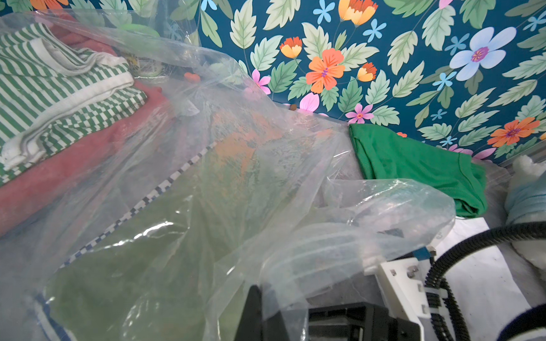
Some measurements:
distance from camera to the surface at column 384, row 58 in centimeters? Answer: It's 40.0 cm away.
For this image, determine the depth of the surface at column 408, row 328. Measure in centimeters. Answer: It's roughly 13.8 cm from the lens.
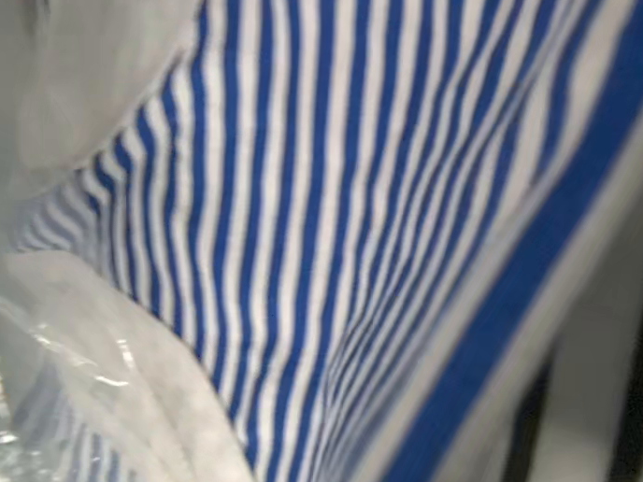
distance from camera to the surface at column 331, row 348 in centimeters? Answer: It's 15.7 cm away.
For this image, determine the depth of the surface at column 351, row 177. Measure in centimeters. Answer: It's roughly 14.5 cm from the lens.
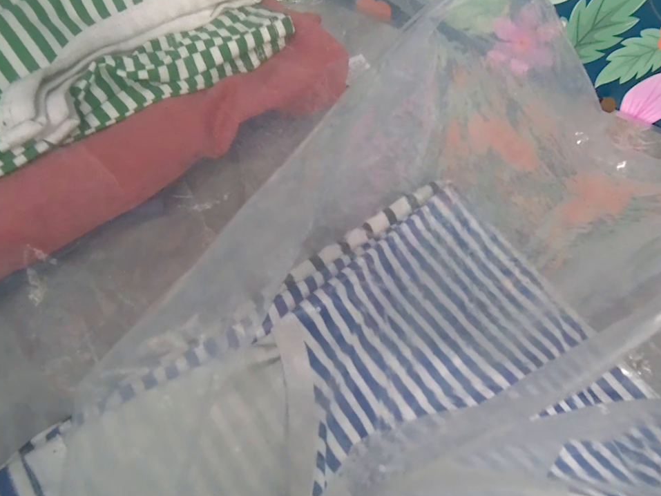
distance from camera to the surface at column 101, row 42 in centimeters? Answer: It's 24.3 cm away.
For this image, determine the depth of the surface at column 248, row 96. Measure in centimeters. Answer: It's roughly 25.2 cm from the lens.
